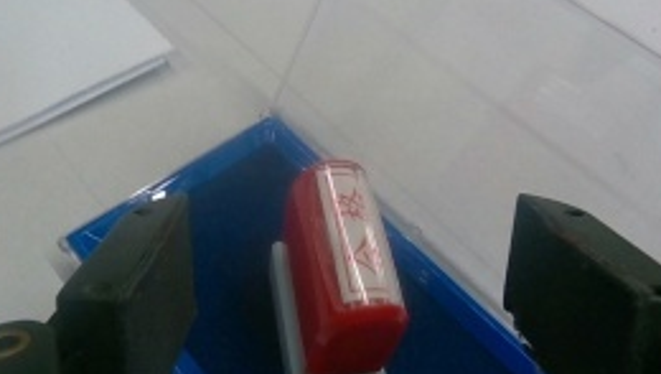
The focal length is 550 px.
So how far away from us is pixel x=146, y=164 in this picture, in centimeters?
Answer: About 20.0cm
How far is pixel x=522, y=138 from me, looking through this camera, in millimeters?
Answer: About 187mm
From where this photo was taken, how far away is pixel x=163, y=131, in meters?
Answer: About 0.210m
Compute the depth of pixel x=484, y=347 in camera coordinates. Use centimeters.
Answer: About 16.3cm
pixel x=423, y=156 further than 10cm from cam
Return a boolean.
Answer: True
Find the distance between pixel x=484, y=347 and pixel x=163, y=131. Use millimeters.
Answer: About 137mm
